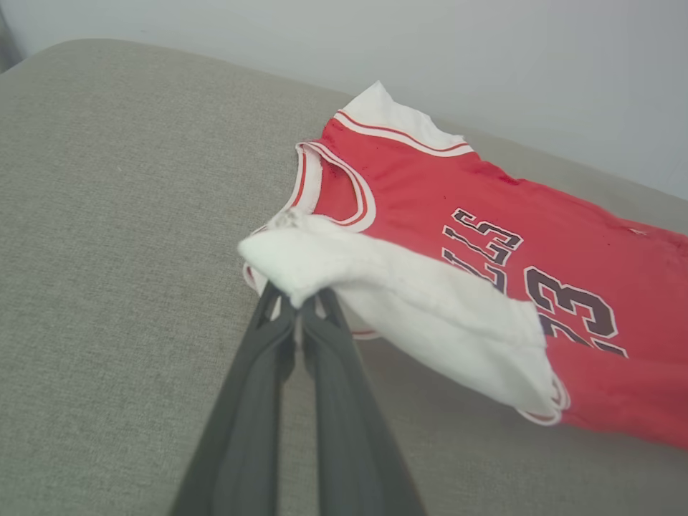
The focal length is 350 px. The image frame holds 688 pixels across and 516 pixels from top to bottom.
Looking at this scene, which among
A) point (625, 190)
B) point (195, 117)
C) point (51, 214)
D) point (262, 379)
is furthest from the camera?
point (625, 190)

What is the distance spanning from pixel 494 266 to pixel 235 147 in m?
0.263

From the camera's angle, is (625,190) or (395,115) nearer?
(395,115)

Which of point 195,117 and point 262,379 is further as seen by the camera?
point 195,117

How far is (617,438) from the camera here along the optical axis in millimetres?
271

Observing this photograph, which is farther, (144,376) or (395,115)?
(395,115)

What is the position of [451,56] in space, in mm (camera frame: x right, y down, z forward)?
(182, -342, 596)

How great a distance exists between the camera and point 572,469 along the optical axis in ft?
0.826

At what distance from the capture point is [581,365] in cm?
26.5

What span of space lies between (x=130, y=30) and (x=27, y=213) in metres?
0.540

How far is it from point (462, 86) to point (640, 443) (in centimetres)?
57.4

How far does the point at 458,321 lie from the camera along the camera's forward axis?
0.391ft

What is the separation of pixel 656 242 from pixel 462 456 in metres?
0.351

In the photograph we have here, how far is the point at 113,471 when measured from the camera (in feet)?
0.589

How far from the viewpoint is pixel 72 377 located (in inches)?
7.59

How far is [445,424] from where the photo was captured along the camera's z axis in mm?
242

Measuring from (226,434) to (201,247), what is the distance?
0.720ft

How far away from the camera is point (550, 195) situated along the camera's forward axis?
0.410m

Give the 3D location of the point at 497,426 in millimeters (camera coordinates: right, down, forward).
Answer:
(105, 115, 251)

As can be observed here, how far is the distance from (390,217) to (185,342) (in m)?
0.195

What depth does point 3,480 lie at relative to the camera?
16.3 cm

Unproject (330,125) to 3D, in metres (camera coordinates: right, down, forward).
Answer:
(-0.015, -0.147, 0.381)

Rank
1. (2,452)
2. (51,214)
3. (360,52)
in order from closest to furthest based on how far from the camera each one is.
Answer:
(2,452)
(51,214)
(360,52)
